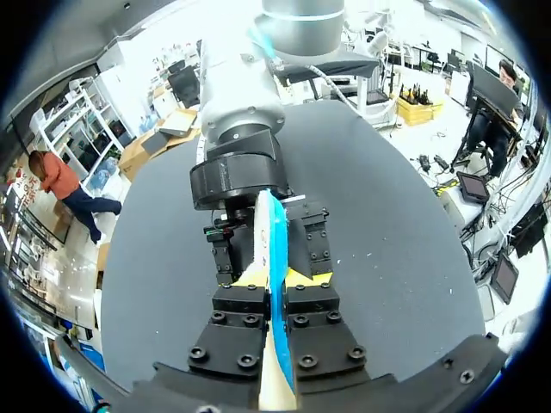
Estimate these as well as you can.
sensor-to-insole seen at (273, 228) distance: 99 mm.
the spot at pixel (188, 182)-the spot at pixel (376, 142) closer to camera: The spot at pixel (376, 142).
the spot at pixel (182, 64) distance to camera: 2032 mm.
